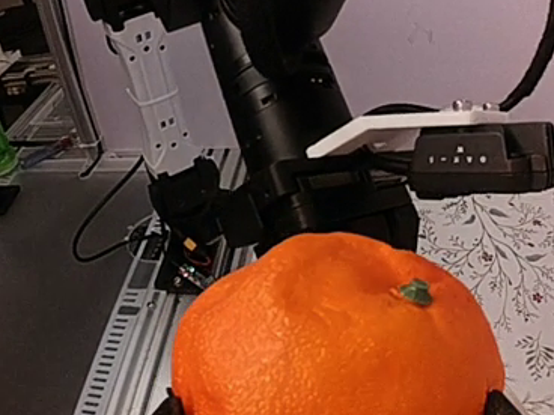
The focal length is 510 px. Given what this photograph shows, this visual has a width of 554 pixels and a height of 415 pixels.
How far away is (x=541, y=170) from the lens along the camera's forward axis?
0.152 metres

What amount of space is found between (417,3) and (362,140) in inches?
22.31

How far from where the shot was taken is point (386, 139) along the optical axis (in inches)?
7.69

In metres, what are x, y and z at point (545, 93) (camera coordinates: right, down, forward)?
(0.428, -0.176, 0.726)

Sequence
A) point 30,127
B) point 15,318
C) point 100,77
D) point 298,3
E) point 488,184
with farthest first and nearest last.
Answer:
point 30,127 → point 100,77 → point 15,318 → point 298,3 → point 488,184

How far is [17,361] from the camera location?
0.590 meters

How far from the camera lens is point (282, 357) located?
0.080 meters

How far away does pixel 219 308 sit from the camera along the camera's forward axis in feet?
0.301

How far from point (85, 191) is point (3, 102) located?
65.1 cm

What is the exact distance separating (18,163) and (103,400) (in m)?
0.585

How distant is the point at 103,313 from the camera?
2.105 feet

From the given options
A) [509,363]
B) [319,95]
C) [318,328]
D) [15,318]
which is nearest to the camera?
[318,328]

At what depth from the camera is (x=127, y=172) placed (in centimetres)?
87.3

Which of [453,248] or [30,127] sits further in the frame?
[30,127]

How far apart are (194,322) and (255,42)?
0.147 meters

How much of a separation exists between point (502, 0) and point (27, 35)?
133.2cm

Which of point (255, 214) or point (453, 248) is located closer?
point (255, 214)

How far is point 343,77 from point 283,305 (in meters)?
0.719

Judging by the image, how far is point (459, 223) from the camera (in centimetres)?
68.9

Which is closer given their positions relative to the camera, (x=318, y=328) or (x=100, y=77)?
(x=318, y=328)

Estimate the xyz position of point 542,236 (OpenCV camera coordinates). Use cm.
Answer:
(36.5, 4.7, 64.5)

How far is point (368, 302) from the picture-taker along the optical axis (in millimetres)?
87

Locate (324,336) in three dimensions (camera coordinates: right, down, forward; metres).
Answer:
(0.007, 0.021, 0.081)
